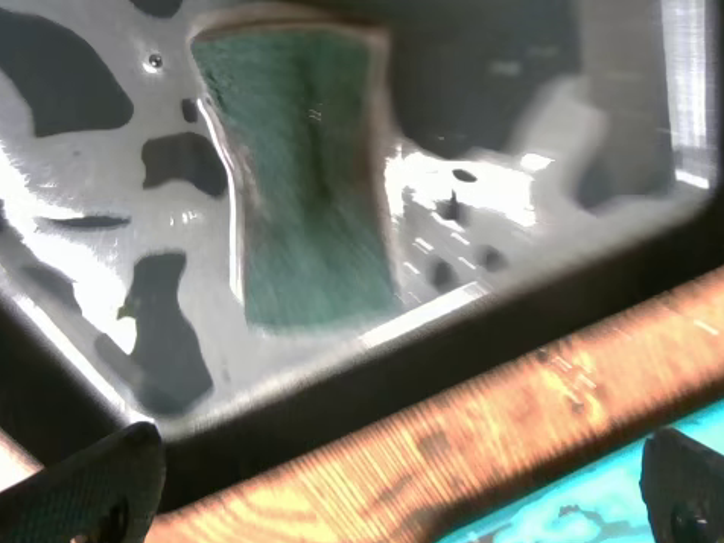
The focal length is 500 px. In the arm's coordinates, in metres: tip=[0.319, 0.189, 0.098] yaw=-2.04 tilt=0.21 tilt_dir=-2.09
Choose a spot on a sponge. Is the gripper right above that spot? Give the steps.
Sponge: pixel (301, 181)
Spot straight below the gripper: (354, 278)
Offset right in the image ~ -0.014 m
Offset up in the image ~ 0.032 m
Image right, in the arm's axes = (cos(yaw), sin(yaw)) = (cos(-2.04), sin(-2.04)) = (-0.452, -0.892)
Image up, in the arm's axes = (-sin(yaw), cos(yaw)) = (0.892, -0.452)
Move = offset right * image right + offset up * image up = -0.014 * (-0.452, -0.892) + 0.032 * (0.892, -0.452) = (0.035, -0.002) m
Goal = tip + move = (0.319, 0.189) + (0.035, -0.002) = (0.354, 0.187) m
Length of the move = sqrt(0.035**2 + (-0.002)**2) = 0.035 m
Lined up (within 0.02 m)? 0.035 >= 0.02, so no
